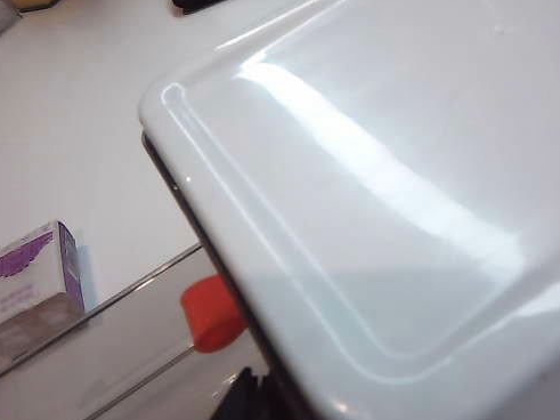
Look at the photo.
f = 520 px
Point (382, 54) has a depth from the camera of 5.2 inches.
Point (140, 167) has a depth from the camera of 16.7 inches.
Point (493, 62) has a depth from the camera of 4.6 inches.
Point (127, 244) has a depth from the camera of 14.3 inches.
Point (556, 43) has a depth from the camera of 4.5 inches.
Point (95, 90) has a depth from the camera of 21.6 inches.
